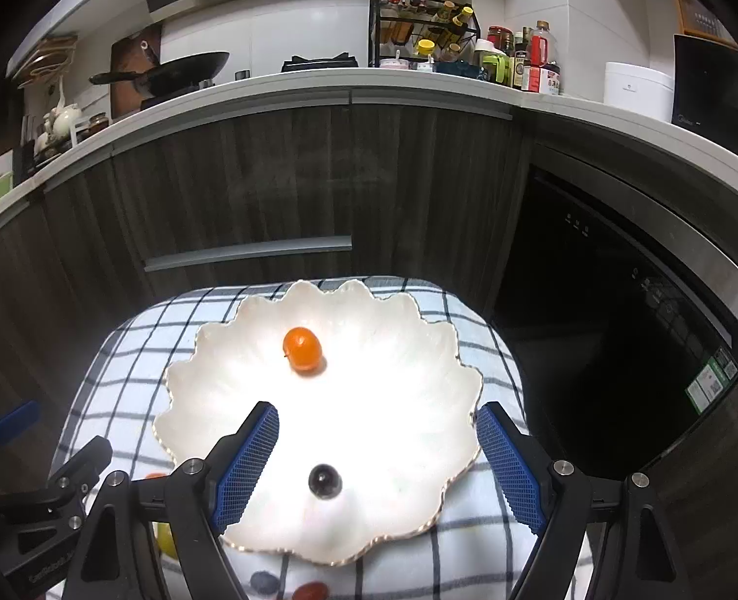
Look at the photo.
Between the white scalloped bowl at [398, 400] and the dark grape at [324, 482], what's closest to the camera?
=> the dark grape
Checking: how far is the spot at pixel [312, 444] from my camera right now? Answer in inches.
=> 9.9 inches
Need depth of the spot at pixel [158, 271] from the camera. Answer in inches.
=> 27.0 inches
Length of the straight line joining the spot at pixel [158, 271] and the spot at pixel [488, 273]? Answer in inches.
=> 36.5 inches
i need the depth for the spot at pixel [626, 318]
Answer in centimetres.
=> 34.3 centimetres
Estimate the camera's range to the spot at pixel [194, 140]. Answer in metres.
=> 0.511 metres
